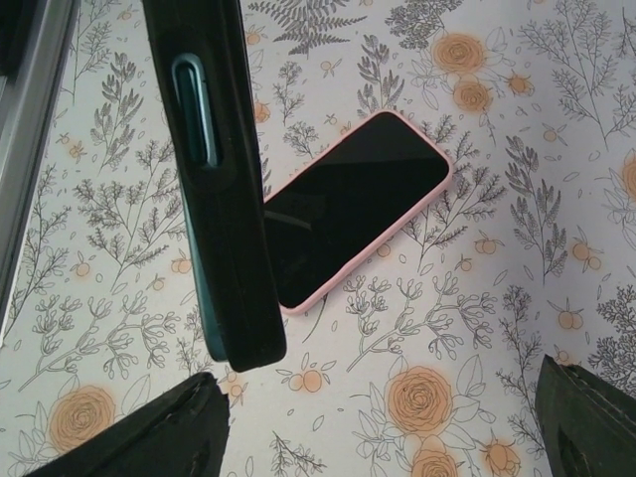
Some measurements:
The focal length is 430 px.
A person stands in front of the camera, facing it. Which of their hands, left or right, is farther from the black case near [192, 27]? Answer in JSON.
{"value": "left"}

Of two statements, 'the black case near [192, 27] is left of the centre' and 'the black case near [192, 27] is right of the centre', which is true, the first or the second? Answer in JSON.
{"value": "the first"}

